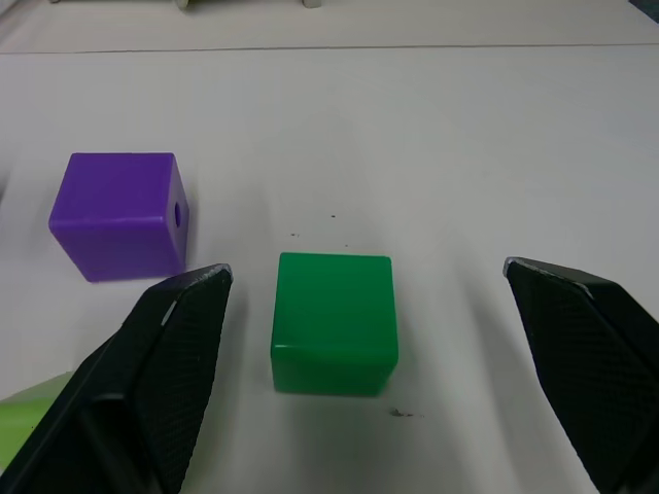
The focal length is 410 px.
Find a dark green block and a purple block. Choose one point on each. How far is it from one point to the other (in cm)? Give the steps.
Dark green block: at (336, 320), depth ≈ 9.9 cm
Purple block: at (118, 216), depth ≈ 11.3 cm
Offset in the image plane ≈ 6.6 cm
Depth offset = 11.3 - 9.9 = 1.4 cm
Straight-line distance = sqrt(offset in the image plane^2 + depth offset^2) = sqrt(6.6^2 + 1.4^2) = 6.7 cm
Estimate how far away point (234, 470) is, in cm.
10.4
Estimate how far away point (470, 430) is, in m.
0.12
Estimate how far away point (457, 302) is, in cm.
14.3
